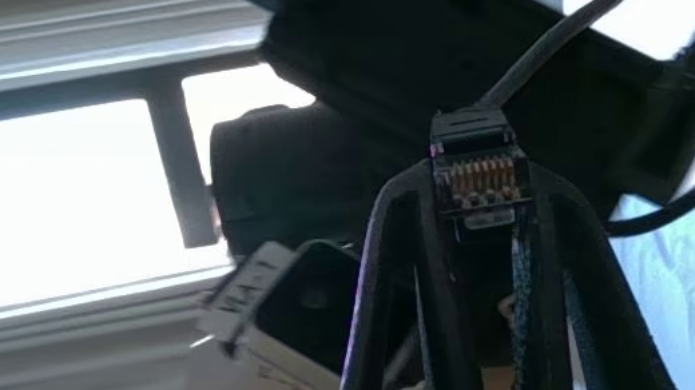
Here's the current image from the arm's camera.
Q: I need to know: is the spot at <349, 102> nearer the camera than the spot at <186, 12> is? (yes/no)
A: yes
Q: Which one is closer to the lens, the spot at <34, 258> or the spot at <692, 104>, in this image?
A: the spot at <692, 104>
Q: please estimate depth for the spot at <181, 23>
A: approx. 2.73 metres
